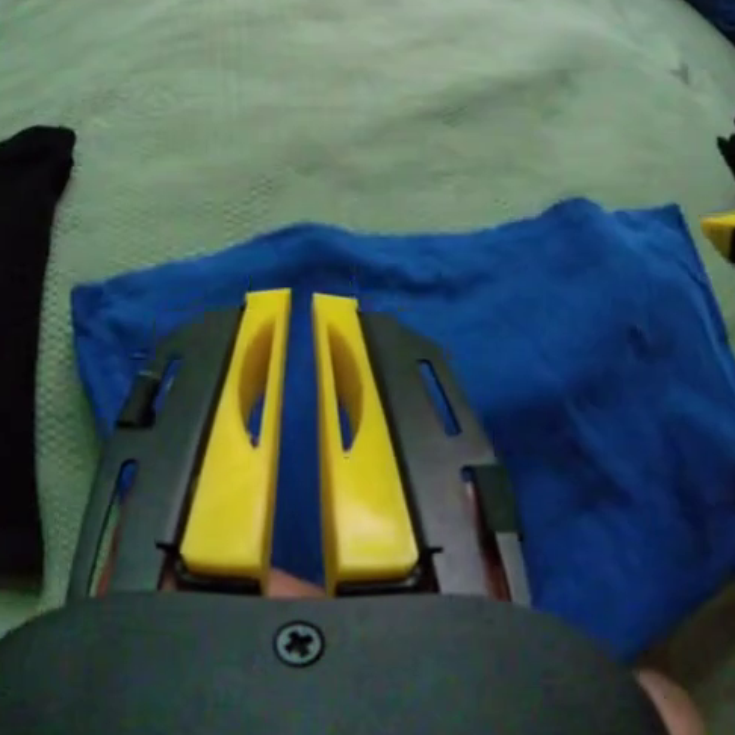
<question>Is the green bedspread at (331, 40) less than 0.81 metres away from where the picture was taken?</question>
<answer>Yes</answer>
<question>What is the depth value of the blue t-shirt at (543, 387)? No need to be exact.</question>
<answer>0.33 metres</answer>
<question>Check: the point at (555, 65) nearer than 0.3 metres to camera?</question>
<answer>No</answer>
<question>Find the distance between the point at (584, 439) and the camera. No need to be exact.</question>
<answer>0.32 metres</answer>
<question>Which is nearer to us in this shot, the point at (338, 56) or the point at (573, 64)?</question>
<answer>The point at (338, 56)</answer>
